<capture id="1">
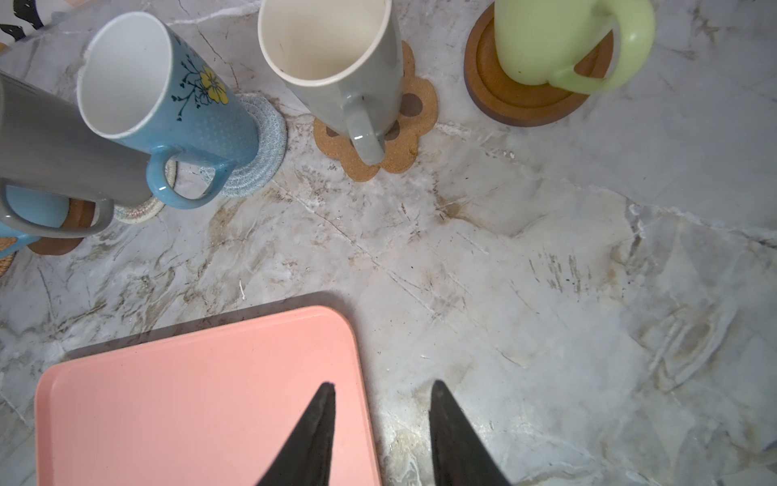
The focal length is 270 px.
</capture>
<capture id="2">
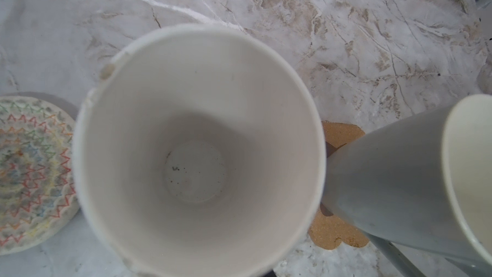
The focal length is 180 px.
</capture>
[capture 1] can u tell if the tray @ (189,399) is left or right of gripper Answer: Hmm, left.
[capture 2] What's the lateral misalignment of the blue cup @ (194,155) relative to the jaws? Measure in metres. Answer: 0.026 m left or so.
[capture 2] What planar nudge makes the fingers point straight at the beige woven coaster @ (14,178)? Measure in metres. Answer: Move 0.152 m left and 0.016 m up to align with the beige woven coaster @ (14,178).
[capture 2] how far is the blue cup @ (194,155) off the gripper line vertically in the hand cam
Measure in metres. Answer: Estimate: 0.017 m up.
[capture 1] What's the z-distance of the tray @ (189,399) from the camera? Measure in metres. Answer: Around 0.273 m.
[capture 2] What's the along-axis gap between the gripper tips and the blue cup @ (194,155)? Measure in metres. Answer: Something like 0.085 m.
